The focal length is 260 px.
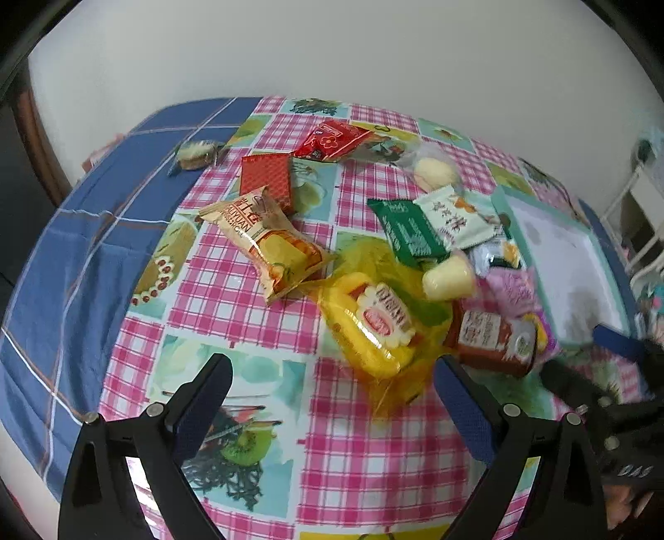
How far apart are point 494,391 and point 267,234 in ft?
0.727

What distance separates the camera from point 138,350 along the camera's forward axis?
0.509ft

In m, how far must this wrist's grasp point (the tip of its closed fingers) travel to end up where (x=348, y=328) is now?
0.026

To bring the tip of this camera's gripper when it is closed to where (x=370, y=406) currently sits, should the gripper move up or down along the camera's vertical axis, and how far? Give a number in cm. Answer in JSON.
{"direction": "down", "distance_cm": 4.9}

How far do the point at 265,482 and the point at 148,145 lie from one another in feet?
1.598

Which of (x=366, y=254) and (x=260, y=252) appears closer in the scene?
(x=260, y=252)

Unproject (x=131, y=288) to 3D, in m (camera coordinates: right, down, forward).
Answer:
(-0.181, 0.003, 0.179)

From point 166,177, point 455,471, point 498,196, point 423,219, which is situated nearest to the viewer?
point 455,471

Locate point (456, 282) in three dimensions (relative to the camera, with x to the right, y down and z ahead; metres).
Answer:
(0.101, -0.002, 0.186)

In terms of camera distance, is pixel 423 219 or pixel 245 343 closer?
pixel 245 343

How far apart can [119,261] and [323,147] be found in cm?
24.6

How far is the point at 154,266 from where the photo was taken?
19.4 cm

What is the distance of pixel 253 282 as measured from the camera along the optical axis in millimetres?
198

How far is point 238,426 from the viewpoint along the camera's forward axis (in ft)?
0.467

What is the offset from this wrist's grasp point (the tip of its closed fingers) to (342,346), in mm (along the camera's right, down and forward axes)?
(7, 4, 30)

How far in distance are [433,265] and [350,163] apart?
0.551 feet

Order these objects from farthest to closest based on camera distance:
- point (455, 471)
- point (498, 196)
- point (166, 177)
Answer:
1. point (498, 196)
2. point (166, 177)
3. point (455, 471)

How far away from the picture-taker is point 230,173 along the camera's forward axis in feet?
0.872

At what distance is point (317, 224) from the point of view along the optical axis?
0.235 meters

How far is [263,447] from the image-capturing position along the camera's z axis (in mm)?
137

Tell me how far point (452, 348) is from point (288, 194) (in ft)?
0.659

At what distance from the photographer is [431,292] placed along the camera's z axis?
196 mm

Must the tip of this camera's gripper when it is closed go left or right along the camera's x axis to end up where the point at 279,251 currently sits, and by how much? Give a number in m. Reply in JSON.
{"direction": "left", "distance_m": 0.035}

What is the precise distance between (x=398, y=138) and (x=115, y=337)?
43.8 centimetres

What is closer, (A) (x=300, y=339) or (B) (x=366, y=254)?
(A) (x=300, y=339)

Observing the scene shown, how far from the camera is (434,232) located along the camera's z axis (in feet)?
0.709

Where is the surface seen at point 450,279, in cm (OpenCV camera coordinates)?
(9.5, -0.5, 18.8)
